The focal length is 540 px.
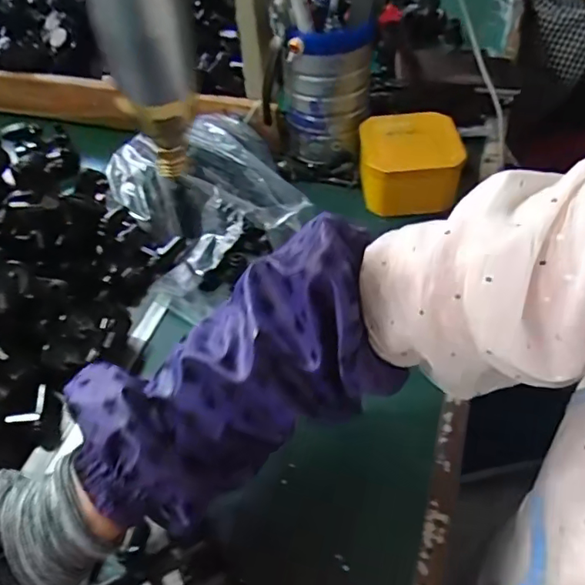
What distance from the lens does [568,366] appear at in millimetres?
252

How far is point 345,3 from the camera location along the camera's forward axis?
57.6 centimetres

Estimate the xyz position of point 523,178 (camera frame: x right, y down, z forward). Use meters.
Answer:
(0.119, -0.058, 0.277)

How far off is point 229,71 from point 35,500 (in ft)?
1.892

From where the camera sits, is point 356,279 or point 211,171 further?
point 211,171

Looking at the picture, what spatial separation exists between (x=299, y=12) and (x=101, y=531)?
0.488m

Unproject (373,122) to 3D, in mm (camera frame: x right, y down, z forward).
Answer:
(90, -189, 596)

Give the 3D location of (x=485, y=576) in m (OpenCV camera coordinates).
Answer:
(0.139, 0.205, 0.388)

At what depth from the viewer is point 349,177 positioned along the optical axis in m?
0.632

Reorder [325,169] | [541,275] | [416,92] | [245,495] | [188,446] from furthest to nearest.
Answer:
[416,92] > [325,169] > [245,495] > [188,446] > [541,275]

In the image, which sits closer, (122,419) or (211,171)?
(122,419)

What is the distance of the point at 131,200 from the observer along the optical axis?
55.8 cm

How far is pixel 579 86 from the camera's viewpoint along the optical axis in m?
1.014

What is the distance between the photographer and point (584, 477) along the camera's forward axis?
0.248 m

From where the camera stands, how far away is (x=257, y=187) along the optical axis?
545 millimetres

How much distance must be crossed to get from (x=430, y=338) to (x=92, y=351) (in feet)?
0.970

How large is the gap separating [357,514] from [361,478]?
31 millimetres

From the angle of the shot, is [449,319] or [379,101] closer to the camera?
[449,319]

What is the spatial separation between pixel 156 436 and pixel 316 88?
435 mm

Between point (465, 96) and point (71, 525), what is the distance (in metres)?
0.683

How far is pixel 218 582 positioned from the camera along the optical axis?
0.321m

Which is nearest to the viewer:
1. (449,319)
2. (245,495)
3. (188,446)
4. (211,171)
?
(449,319)

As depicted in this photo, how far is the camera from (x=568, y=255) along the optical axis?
8.98 inches
